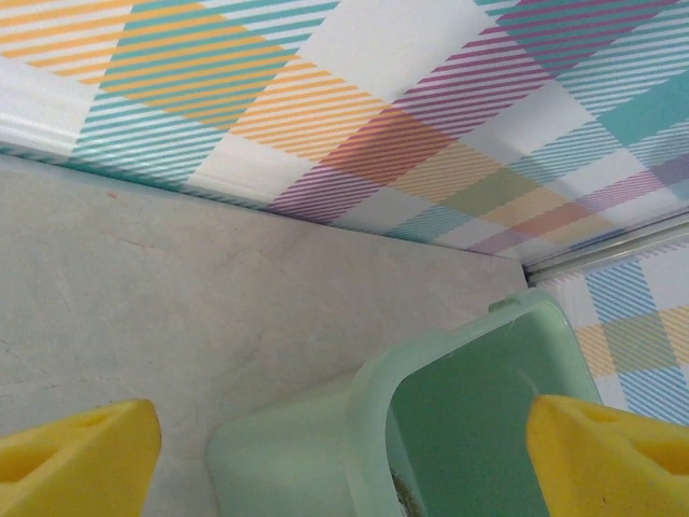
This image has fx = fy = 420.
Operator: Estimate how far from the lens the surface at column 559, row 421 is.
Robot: ~8.1 centimeters
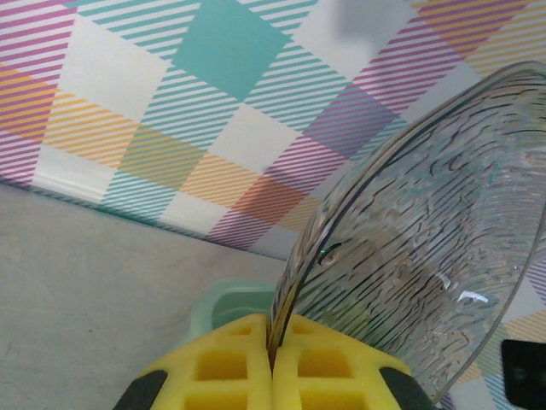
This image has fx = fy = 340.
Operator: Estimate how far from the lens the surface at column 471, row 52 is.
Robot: ~35.9 centimeters
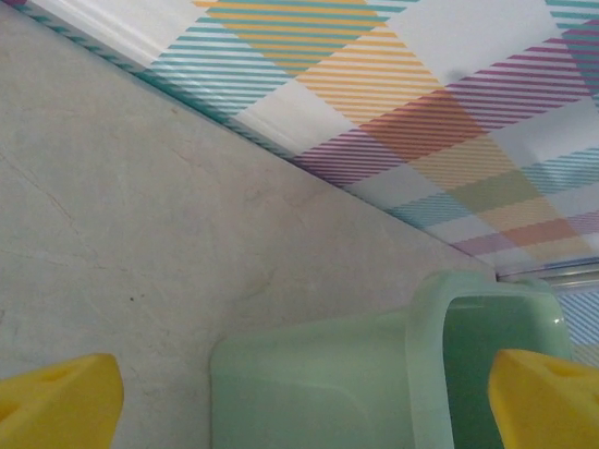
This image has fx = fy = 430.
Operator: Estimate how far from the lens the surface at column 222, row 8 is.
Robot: ~28.5 centimeters
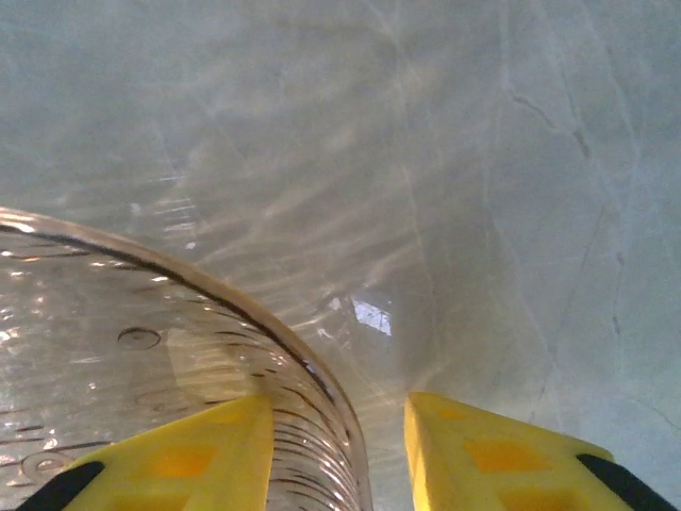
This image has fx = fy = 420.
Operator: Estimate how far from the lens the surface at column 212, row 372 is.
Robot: ~8.7 centimeters
